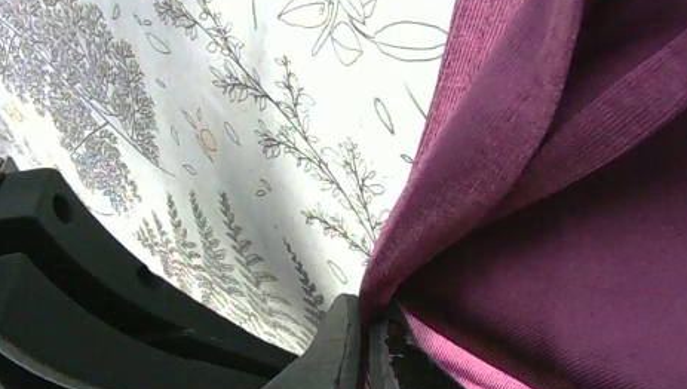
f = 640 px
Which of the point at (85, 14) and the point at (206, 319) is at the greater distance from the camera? the point at (85, 14)
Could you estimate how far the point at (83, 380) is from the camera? 5.7 inches
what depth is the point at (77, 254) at 6.4 inches
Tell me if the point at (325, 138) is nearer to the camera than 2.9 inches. no
